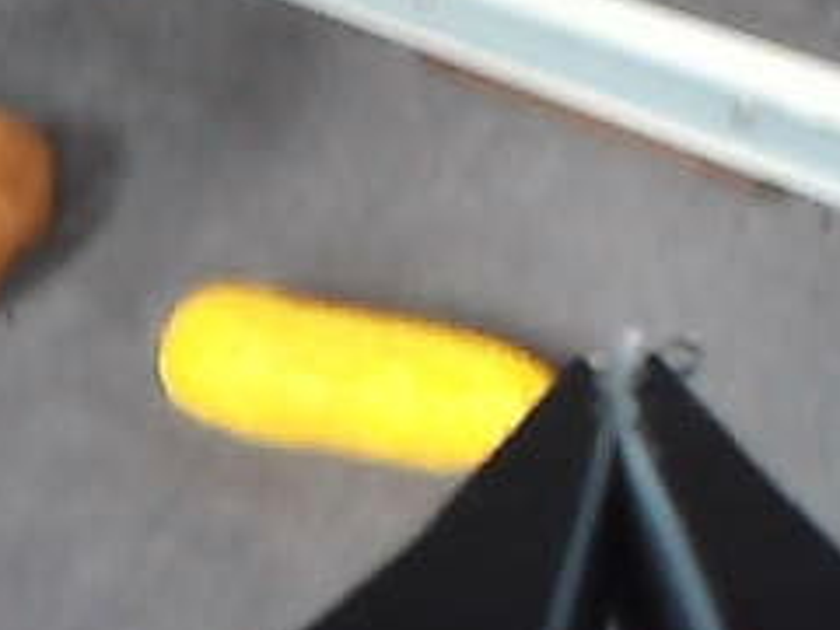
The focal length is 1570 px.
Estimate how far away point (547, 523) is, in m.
0.10
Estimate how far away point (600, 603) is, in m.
0.12
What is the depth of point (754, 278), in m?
0.49
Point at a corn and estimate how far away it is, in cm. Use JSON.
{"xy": [271, 365], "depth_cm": 46.4}
